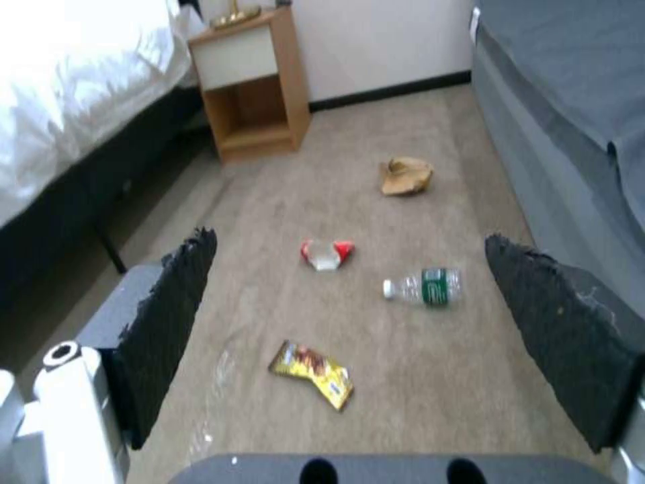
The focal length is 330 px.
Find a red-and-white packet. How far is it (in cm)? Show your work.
Location: (328, 253)
Opposite edges: (302, 255), (350, 255)
Size in pixels = 350 - 302 = 48 px
Real size: about 14.3 cm
Depth = focal length * real size / size in pixels = 330 * 14.3 / 48 = 98.3 cm
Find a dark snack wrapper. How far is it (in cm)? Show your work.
Location: (312, 372)
Opposite edges: (278, 351), (351, 394)
Size in pixels = sqrt((351 - 278)^2 + (394 - 351)^2) = 85 px
Real size: about 19.4 cm
Depth = focal length * real size / size in pixels = 330 * 19.4 / 85 = 75.3 cm
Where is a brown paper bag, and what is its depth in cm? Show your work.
Location: (405, 175)
Opposite edges: (380, 176), (431, 176)
Size in pixels = 431 - 380 = 51 px
Real size: about 17.1 cm
Depth = focal length * real size / size in pixels = 330 * 17.1 / 51 = 110.6 cm
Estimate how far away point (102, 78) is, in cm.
104.6
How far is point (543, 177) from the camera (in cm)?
68.8
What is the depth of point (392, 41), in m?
1.623
